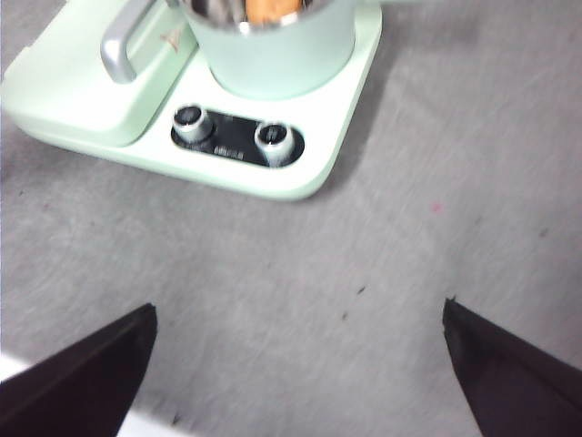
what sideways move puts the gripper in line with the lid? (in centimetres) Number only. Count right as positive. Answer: -23.0
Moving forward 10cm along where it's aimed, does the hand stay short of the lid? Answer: Yes.
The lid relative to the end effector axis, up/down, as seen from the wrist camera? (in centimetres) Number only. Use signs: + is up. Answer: +3.8
